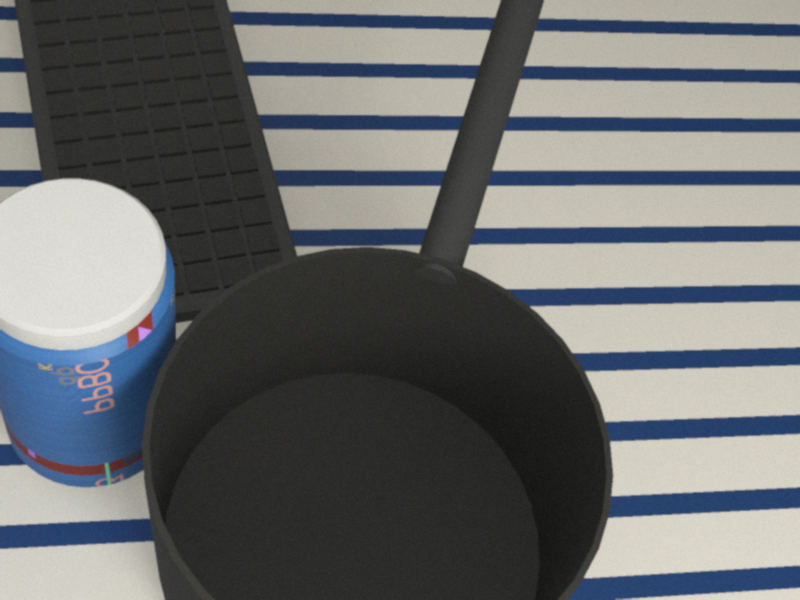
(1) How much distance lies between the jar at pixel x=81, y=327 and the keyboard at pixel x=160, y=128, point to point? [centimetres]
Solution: 25.3 cm
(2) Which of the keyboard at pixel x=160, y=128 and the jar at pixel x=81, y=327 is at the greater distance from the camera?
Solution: the keyboard
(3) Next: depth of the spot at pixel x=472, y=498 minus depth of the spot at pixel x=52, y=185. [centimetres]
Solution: 10.8 cm
